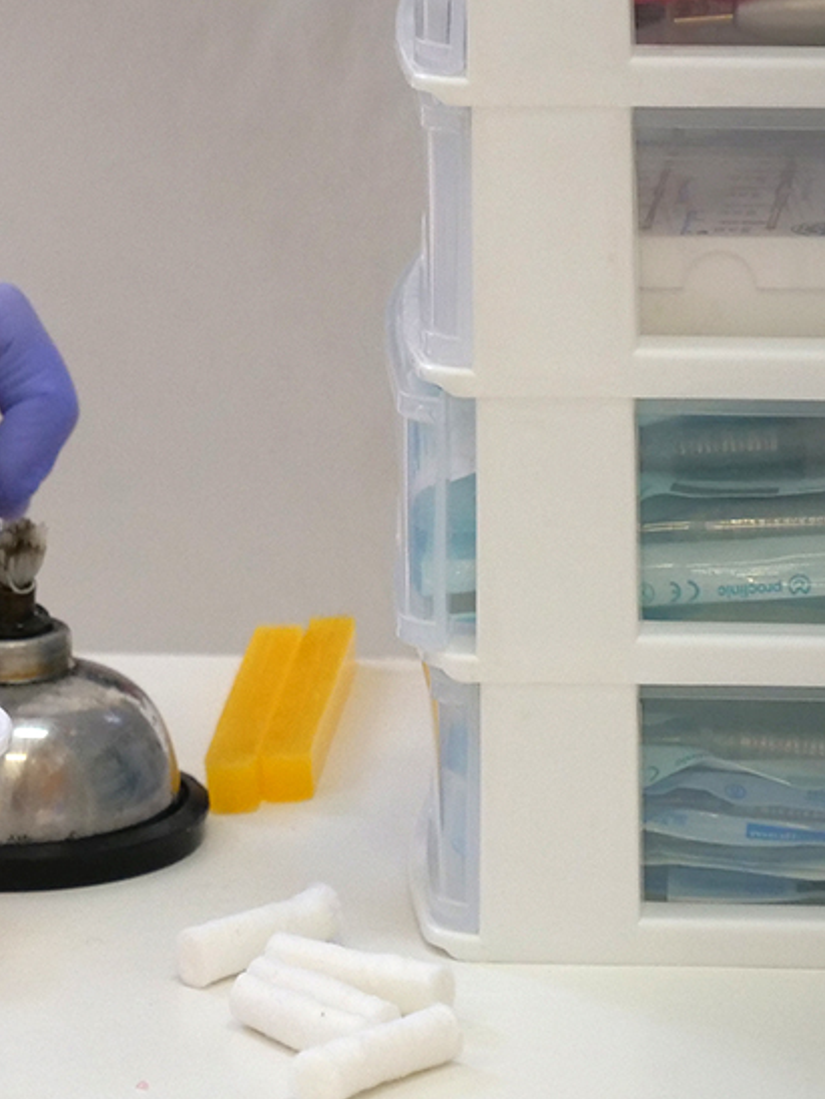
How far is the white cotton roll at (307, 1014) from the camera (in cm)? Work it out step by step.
Edge pixels: (234, 982), (350, 1036)
Actual span ≈ 2.6 cm
Span in the image = √((350 − 234)² + (1036 − 982)²) = 128 px
Focal length ≈ 6190 px
Depth = focal length × actual span ÷ span in the image = 6190 × 2.6 ÷ 128 = 125.7 cm
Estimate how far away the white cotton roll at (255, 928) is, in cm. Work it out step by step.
Edge pixels: (178, 963), (340, 908)
Actual span ≈ 3.6 cm
Span in the image = √((340 − 178)² + (963 − 908)²) = 171 px
Depth = focal length × actual span ÷ span in the image = 6190 × 3.6 ÷ 171 = 130.3 cm
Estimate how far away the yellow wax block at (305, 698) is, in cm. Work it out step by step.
Edge pixels: (339, 617), (275, 802)
Actual span ≈ 4.7 cm
Span in the image = √((339 − 275)² + (802 − 617)²) = 196 px
Depth = focal length × actual span ÷ span in the image = 6190 × 4.7 ÷ 196 = 148.4 cm
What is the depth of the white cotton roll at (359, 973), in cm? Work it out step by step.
Edge pixels: (267, 955), (454, 990)
Actual span ≈ 4.0 cm
Span in the image = √((454 − 267)² + (990 − 955)²) = 190 px
Depth = focal length × actual span ÷ span in the image = 6190 × 4.0 ÷ 190 = 130.3 cm
